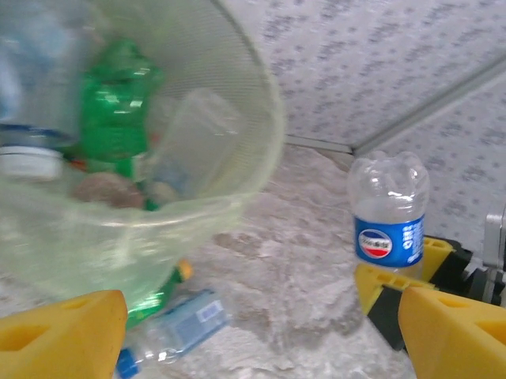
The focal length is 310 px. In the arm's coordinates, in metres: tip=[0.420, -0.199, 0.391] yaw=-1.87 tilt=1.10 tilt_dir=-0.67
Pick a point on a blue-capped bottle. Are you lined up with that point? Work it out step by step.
Blue-capped bottle: pixel (387, 185)
Going straight down, the gripper lands at: (81, 353)
Gap right in the picture ≈ 0.149 m
Gap up in the picture ≈ 0.112 m
Picture right, in the arm's axes = (cos(yaw), sin(yaw)) = (cos(-1.87), sin(-1.87)) = (-0.295, -0.956)
Picture up, in the arm's axes = (-sin(yaw), cos(yaw)) = (0.956, -0.295)
Move = gap right × picture right + gap up × picture up = 0.149 × (-0.295, -0.956) + 0.112 × (0.956, -0.295) = (0.063, -0.175) m
Goal = tip + move = (0.420, -0.199) + (0.063, -0.175) = (0.483, -0.374) m
Length of the move = √(0.063² + (-0.175)²) = 0.186 m
Lined up (within 0.02 m)? 0.186 ≥ 0.02, so no
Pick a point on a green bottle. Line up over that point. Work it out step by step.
Green bottle: pixel (120, 83)
Going straight down, the gripper lands at: (81, 353)
Gap right in the picture ≈ -0.052 m (measured in the arm's xy plane; from this camera angle, the point appears right of the landing spot)
Gap up in the picture ≈ 0.193 m
Picture right, in the arm's axes = (cos(yaw), sin(yaw)) = (cos(-1.87), sin(-1.87)) = (-0.295, -0.956)
Picture up, in the arm's axes = (-sin(yaw), cos(yaw)) = (0.956, -0.295)
Move = gap right × picture right + gap up × picture up = -0.052 × (-0.295, -0.956) + 0.193 × (0.956, -0.295) = (0.200, -0.007) m
Goal = tip + move = (0.420, -0.199) + (0.200, -0.007) = (0.620, -0.206) m
Length of the move = √(0.200² + (-0.007)²) = 0.200 m
Lined up before the move (within 0.02 m)? 0.200 ≥ 0.02, so no
